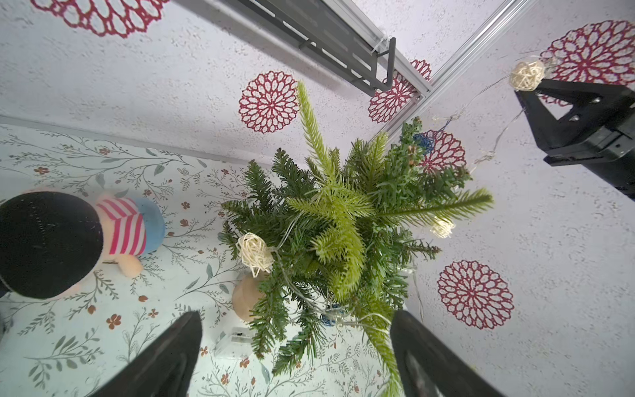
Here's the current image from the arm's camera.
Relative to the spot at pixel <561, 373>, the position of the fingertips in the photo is higher.
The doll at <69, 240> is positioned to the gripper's left.
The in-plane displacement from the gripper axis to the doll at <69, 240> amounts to 26.7 cm left and 6.9 cm down.
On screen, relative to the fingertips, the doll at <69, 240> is higher.
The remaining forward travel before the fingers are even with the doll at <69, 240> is 14.4 cm.
